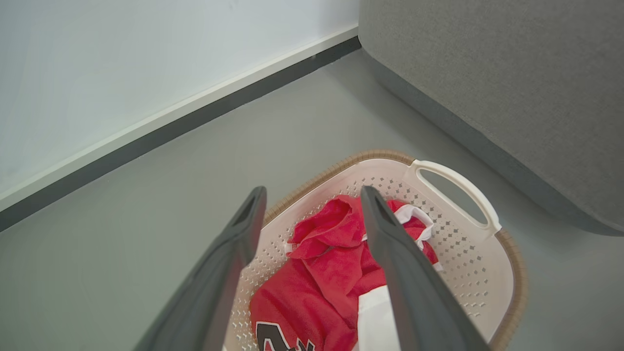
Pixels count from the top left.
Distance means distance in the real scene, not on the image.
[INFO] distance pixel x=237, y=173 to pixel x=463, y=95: 0.40 m
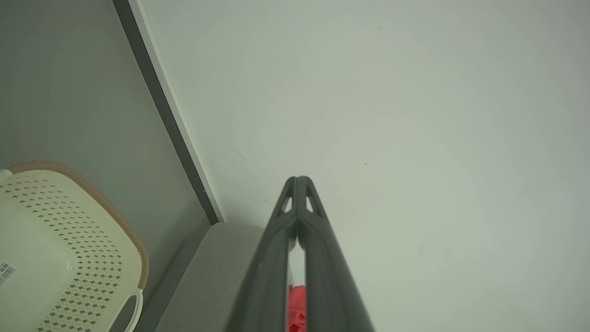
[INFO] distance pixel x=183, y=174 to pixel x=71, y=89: 0.28 m
